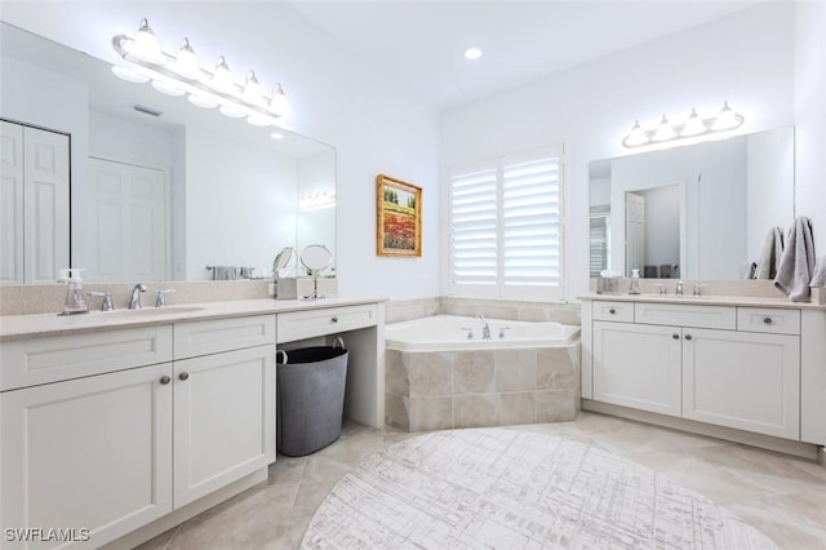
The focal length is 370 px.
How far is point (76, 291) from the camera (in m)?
1.499
